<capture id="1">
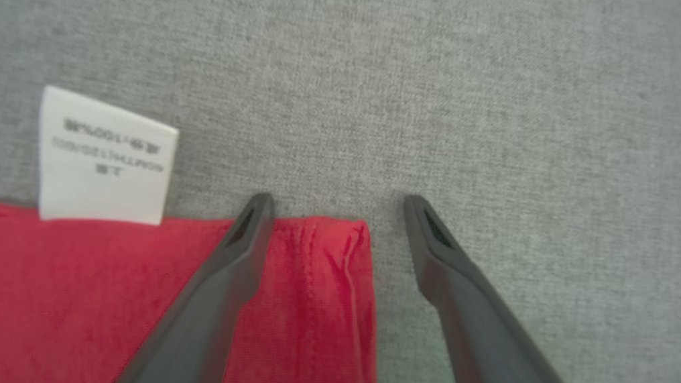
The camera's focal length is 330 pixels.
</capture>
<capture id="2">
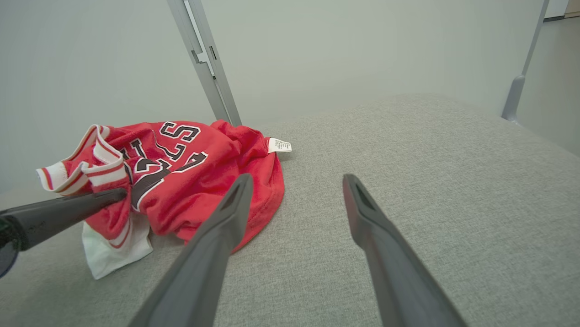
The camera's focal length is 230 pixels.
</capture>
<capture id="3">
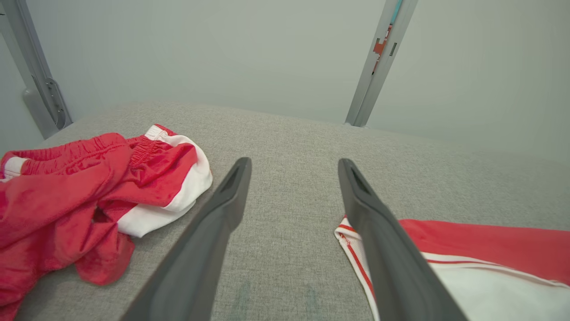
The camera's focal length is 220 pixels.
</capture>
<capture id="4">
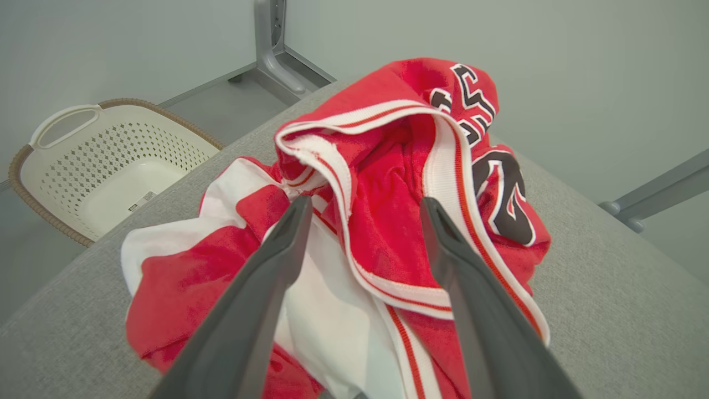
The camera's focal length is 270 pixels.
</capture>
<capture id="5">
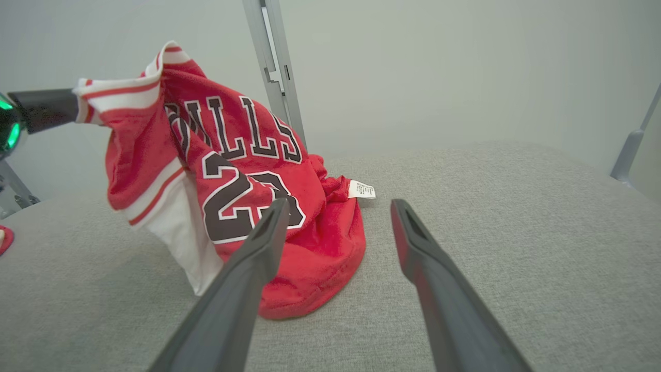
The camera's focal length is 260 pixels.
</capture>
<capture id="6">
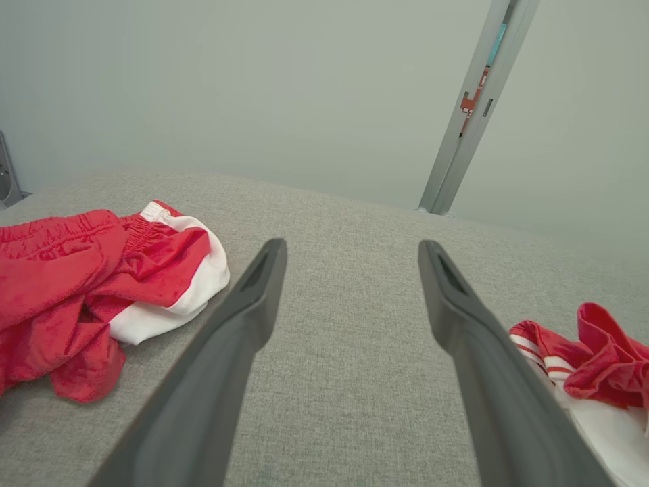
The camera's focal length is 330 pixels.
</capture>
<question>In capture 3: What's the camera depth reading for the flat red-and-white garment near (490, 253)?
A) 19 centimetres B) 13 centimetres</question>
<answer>A) 19 centimetres</answer>
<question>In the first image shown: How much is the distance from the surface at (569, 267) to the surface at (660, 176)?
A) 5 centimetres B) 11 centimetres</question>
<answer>A) 5 centimetres</answer>
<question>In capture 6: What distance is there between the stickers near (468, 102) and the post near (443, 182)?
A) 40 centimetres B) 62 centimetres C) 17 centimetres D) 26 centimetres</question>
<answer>C) 17 centimetres</answer>
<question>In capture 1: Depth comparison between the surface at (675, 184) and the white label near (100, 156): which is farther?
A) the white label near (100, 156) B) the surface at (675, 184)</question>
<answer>B) the surface at (675, 184)</answer>
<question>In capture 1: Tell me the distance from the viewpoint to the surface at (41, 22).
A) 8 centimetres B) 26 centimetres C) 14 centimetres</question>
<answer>A) 8 centimetres</answer>
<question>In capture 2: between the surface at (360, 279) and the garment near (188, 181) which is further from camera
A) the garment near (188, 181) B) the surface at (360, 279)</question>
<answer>A) the garment near (188, 181)</answer>
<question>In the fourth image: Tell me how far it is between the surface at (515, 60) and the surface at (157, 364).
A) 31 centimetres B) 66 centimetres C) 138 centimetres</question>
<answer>B) 66 centimetres</answer>
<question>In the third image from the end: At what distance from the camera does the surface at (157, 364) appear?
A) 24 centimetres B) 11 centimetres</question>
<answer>B) 11 centimetres</answer>
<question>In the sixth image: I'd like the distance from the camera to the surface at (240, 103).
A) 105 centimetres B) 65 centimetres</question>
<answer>B) 65 centimetres</answer>
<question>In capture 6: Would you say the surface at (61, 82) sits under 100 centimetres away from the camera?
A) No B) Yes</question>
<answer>B) Yes</answer>
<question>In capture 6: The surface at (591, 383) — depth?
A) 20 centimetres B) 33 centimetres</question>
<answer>A) 20 centimetres</answer>
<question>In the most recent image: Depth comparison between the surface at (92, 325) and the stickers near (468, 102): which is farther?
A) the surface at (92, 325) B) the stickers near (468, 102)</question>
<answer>B) the stickers near (468, 102)</answer>
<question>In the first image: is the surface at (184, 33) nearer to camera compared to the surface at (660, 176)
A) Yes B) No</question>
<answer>A) Yes</answer>
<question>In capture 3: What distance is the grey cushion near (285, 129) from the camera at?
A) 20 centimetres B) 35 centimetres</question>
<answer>B) 35 centimetres</answer>
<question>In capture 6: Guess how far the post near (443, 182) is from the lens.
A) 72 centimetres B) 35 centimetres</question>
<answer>A) 72 centimetres</answer>
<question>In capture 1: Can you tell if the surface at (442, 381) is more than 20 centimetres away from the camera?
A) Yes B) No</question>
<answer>B) No</answer>
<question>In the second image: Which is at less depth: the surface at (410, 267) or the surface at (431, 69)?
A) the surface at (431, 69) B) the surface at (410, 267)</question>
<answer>B) the surface at (410, 267)</answer>
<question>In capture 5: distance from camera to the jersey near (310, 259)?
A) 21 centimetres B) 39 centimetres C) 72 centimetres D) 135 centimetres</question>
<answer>A) 21 centimetres</answer>
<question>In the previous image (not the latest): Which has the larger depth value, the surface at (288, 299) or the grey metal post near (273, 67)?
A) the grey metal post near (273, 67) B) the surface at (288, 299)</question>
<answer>A) the grey metal post near (273, 67)</answer>
